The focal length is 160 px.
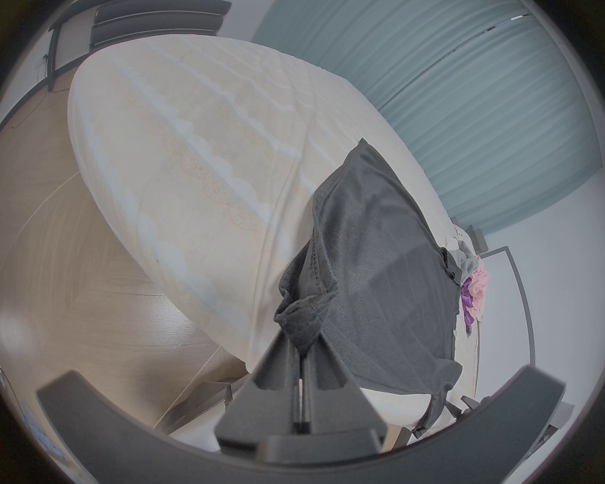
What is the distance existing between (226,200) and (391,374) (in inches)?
9.60

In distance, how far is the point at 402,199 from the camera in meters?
0.34

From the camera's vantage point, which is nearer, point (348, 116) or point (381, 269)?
point (381, 269)

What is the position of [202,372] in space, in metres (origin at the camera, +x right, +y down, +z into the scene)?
(-0.285, 0.371, 0.347)

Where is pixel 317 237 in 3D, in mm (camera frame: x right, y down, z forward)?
(12, -4, 138)

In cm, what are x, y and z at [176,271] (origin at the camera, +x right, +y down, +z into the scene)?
(-8.4, 2.0, 9.3)

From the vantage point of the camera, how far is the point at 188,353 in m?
0.35

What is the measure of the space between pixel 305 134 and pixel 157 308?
1.765ft

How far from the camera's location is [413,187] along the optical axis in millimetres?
501

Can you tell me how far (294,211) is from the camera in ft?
0.50

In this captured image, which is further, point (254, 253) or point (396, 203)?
point (396, 203)

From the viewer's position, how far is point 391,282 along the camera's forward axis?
197mm

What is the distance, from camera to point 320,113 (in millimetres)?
276

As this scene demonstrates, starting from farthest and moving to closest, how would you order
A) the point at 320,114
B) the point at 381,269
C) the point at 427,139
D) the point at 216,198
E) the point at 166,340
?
the point at 427,139 → the point at 166,340 → the point at 320,114 → the point at 381,269 → the point at 216,198

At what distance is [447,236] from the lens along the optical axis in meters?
0.67

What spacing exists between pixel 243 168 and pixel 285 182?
4.3 centimetres

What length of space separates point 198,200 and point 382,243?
217 millimetres

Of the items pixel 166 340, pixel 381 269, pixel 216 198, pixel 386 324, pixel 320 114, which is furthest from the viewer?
pixel 166 340

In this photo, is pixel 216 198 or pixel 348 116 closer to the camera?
pixel 216 198

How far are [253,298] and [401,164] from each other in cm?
66.7

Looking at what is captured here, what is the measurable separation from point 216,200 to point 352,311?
14.9 centimetres

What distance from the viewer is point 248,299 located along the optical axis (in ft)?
0.35

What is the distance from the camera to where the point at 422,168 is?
4.061 feet
